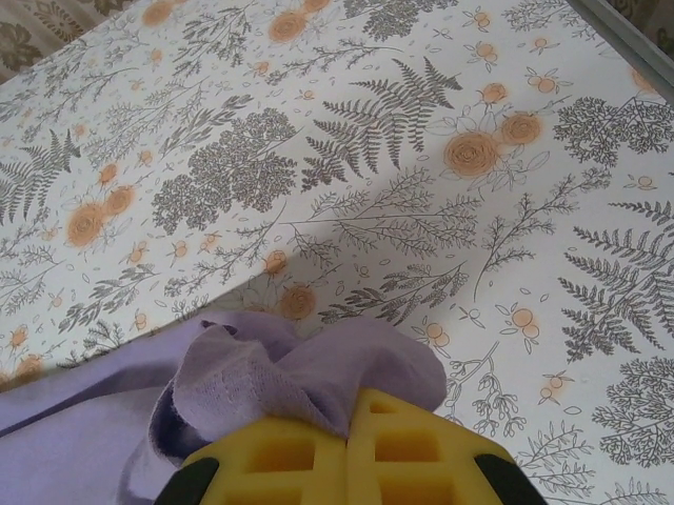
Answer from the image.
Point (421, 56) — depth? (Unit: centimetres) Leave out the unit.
35.7
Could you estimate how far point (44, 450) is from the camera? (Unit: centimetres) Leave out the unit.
30.5
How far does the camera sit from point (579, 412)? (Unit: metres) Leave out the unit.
0.244
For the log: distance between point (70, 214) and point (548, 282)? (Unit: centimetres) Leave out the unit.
43.8
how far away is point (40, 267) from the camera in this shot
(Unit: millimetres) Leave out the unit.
399
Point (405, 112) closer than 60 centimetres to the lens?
Yes.
